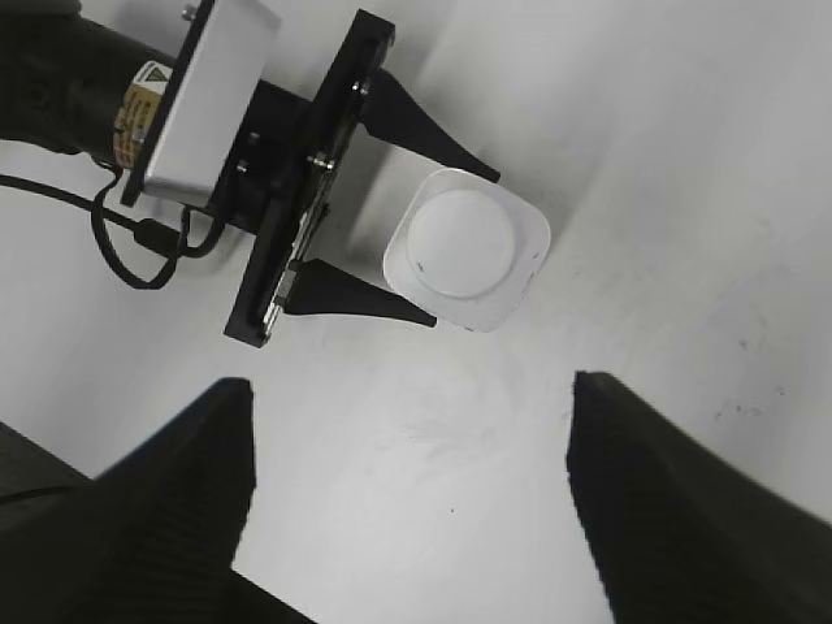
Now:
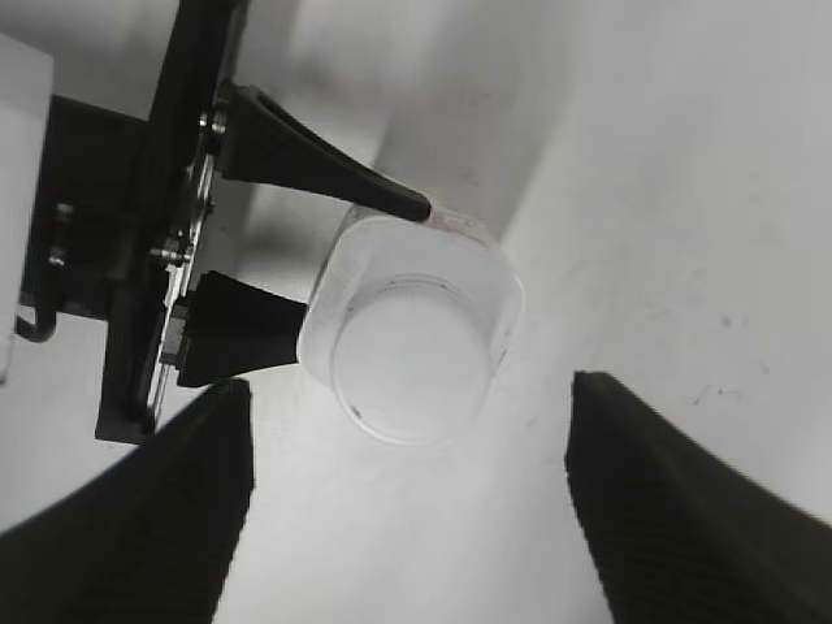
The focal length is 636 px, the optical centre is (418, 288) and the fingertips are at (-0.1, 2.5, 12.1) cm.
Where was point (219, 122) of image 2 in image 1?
[365, 88]
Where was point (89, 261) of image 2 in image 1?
[260, 177]
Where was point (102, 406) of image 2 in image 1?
[233, 310]
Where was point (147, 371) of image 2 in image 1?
[270, 289]
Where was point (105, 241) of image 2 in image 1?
[275, 159]
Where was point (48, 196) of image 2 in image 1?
[246, 128]
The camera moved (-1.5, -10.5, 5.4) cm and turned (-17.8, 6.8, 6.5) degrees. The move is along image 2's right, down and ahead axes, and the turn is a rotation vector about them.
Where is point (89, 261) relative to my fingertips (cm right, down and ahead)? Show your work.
Same point in image 1: (260, 177)
Lens distortion: small
Without the rotation = (260, 177) rotated by (17.8, -6.8, -6.5) degrees = (128, -28)
Disparity in y = -28 − 261 = -289 px
Pixels from centre = -28 − 288 = -316 px
Depth = (focal length × move down − pixels from centre × move ahead) ÷ disparity = (636 × (-10.5) − (-316) × 5.4) ÷ (-289) = (-6678 − (-1706.4)) ÷ (-289) = -4971.6 ÷ (-289) = 17.2 cm
Right of the camera = (x − centre x) × depth ÷ focal length = (89 − 418) × 17.2 ÷ 636 = -8.9 cm
Down from the camera = (y − centre y) × depth ÷ focal length = (261 − 288) × 17.2 ÷ 636 = -0.7 cm
From the fingertips = (right, down, depth) − fingertips = (-8.9, -0.7, 17.2) − (-0.1, 2.5, 12.1) = (-8.8, -3.2, 5.1) cm
If I closed now, would that point be between the fingertips? no
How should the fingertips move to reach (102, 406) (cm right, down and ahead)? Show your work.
Same point in image 1: (233, 310)
Lens distortion: small
Without the rotation = (233, 310) rotated by (17.8, -6.8, -6.5) degrees = (132, 132)
Disparity in y = 132 − 406 = -274 px
Pixels from centre = 132 − 288 = -156 px
Depth = (focal length × move down − pixels from centre × move ahead) ÷ disparity = (636 × (-10.5) − (-156) × 5.4) ÷ (-274) = (-6678 − (-842.4)) ÷ (-274) = -5835.6 ÷ (-274) = 21.3 cm
Right of the camera = (x − centre x) × depth ÷ focal length = (102 − 418) × 21.3 ÷ 636 = -10.6 cm
Down from the camera = (y − centre y) × depth ÷ focal length = (406 − 288) × 21.3 ÷ 636 = 4.0 cm
From the fingertips = (right, down, depth) − fingertips = (-10.6, 4.0, 21.3) − (-0.1, 2.5, 12.1) = (-10.5, 1.5, 9.2) cm
If I closed now, would that point be between the fingertips? no
